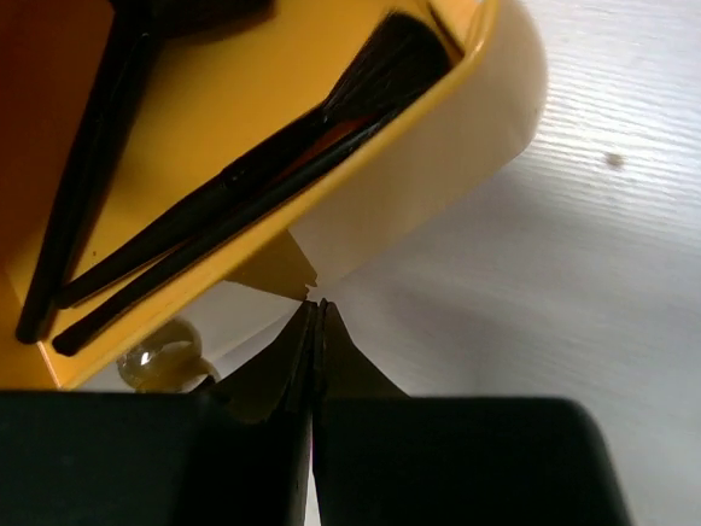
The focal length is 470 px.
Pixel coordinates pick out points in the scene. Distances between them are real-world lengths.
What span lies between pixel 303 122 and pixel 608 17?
0.483ft

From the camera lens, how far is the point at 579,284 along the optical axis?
0.208 meters

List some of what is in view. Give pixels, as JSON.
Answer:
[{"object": "drawer", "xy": [473, 110]}]

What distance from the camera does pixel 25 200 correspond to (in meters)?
0.198

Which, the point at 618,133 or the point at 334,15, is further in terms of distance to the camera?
the point at 618,133

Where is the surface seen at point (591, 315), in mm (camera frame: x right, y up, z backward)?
(105, -23, -207)

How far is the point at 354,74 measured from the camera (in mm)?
117

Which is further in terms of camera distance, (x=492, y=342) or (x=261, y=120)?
(x=492, y=342)

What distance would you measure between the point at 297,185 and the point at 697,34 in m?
0.170

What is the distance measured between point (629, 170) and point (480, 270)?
0.074 m

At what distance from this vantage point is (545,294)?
0.214m

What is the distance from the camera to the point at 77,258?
19.0 cm

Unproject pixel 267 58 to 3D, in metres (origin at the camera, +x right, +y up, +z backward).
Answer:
(-0.026, 0.064, -0.147)

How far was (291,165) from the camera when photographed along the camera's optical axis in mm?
135

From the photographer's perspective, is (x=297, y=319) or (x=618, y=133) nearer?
(x=297, y=319)

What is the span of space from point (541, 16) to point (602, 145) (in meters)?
0.061

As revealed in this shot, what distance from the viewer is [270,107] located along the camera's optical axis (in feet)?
0.484

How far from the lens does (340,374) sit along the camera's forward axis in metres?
0.089
